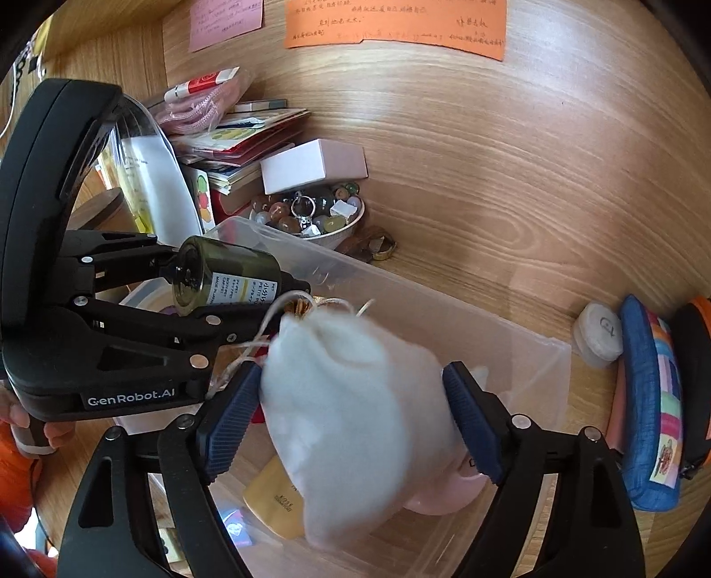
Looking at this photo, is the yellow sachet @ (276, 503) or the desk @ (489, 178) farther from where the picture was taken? desk
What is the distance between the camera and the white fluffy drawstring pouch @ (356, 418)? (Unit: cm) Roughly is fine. 9
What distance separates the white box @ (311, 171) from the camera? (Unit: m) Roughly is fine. 0.20
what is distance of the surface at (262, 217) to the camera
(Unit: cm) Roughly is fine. 24
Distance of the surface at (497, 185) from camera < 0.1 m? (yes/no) No.
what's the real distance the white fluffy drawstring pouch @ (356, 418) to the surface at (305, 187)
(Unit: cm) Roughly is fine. 20
